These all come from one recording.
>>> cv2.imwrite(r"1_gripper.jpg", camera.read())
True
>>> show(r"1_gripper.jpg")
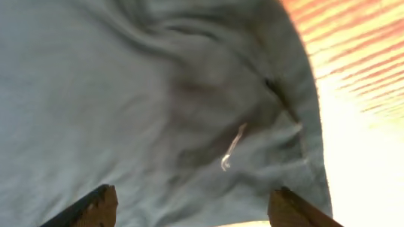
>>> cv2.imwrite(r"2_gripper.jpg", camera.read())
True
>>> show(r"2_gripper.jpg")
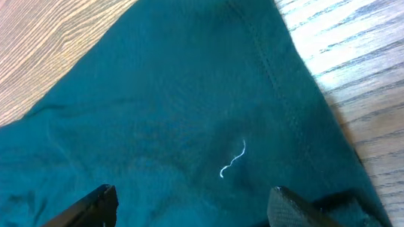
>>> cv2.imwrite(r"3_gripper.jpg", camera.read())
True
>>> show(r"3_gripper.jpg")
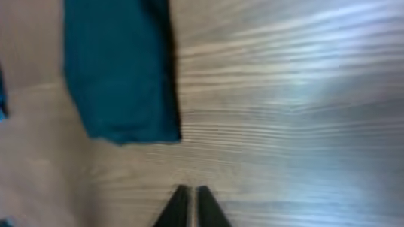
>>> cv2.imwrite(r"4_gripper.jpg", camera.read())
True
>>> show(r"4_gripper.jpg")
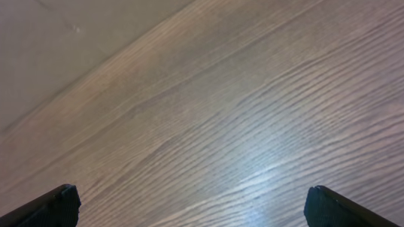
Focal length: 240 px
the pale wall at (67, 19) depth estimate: 17.4 inches
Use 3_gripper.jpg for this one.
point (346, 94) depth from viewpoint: 7.8 inches
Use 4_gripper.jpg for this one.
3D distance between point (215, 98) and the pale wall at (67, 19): 12.4 inches
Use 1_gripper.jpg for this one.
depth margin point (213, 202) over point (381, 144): 2.1 inches
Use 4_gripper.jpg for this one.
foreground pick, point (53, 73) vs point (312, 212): Point (312, 212)
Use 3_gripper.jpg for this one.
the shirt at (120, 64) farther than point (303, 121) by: 2.2 inches
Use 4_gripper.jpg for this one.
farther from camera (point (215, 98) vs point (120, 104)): Point (120, 104)
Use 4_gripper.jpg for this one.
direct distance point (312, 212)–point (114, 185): 16.9 inches
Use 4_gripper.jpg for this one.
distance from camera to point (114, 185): 17.9 inches
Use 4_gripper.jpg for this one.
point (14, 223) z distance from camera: 2.4 inches
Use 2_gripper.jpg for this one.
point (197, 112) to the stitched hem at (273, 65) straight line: 2.4 inches
